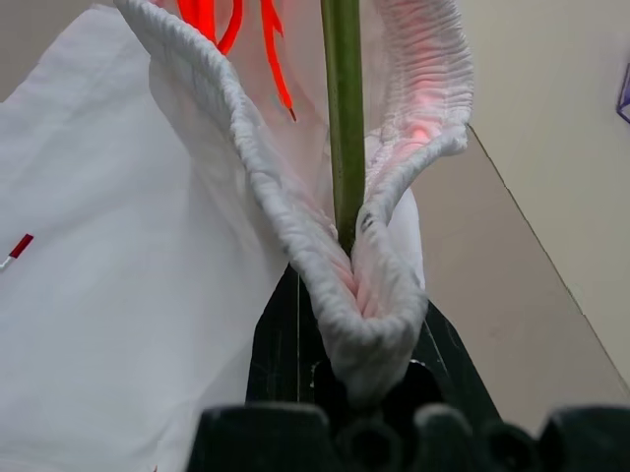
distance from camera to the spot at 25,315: 16.9cm
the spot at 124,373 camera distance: 17.5cm
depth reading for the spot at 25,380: 16.4cm
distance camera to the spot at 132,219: 20.1cm
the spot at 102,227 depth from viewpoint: 19.5cm
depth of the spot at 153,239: 20.1cm
